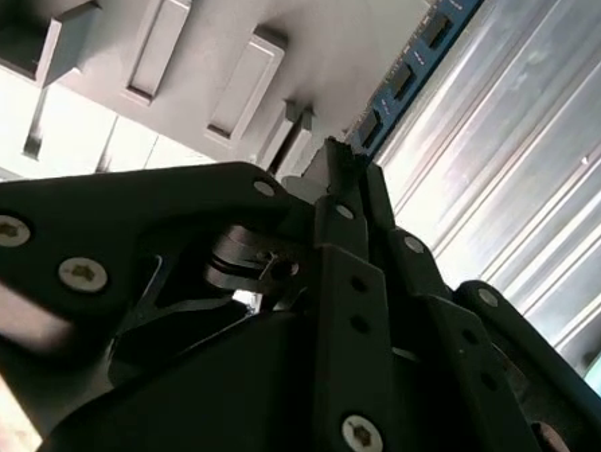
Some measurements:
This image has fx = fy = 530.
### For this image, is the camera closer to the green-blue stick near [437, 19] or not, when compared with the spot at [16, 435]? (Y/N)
N.

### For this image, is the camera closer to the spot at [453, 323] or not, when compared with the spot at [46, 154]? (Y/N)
Y.

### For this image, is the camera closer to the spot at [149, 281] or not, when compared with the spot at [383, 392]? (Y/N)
N.

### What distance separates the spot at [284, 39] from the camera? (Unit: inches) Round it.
10 in.

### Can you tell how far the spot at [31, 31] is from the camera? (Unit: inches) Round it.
10 in.

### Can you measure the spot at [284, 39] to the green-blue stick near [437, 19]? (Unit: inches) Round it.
5 in.

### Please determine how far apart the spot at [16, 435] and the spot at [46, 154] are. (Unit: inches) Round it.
10 in.

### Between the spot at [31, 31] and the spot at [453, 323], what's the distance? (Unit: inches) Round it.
10 in.

